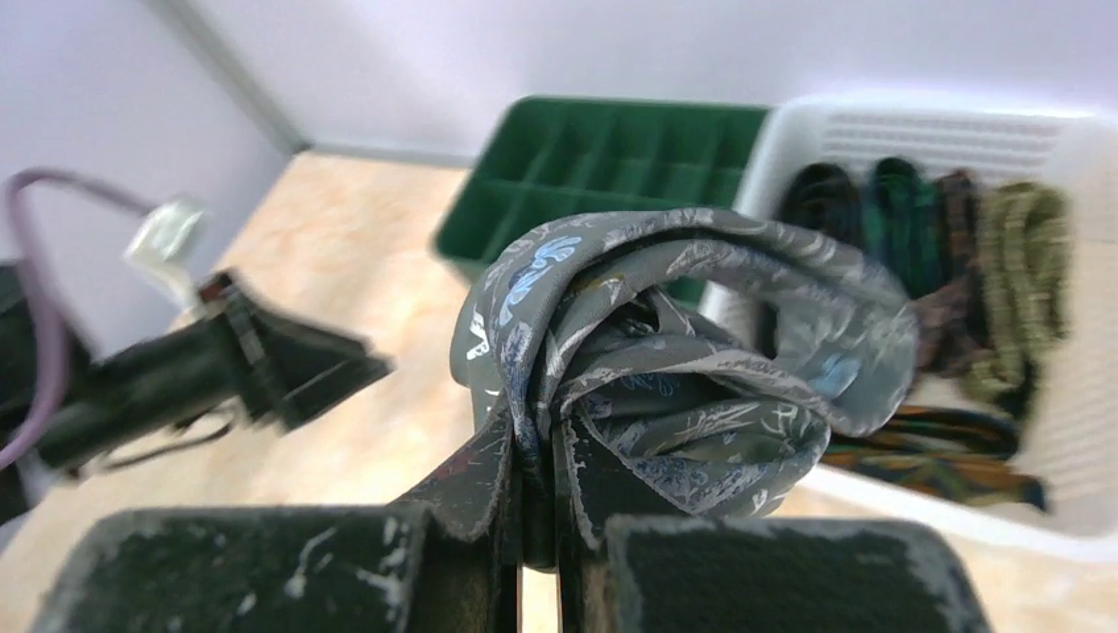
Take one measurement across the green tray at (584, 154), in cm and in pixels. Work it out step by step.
Actual size ≈ 32.3 cm
Edges: (455, 202), (767, 112)
Apparent size = sqrt((767 - 455)^2 + (202 - 112)^2) = 325 px
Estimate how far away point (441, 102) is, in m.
0.71
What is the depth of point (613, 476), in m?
0.09
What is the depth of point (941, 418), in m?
0.39
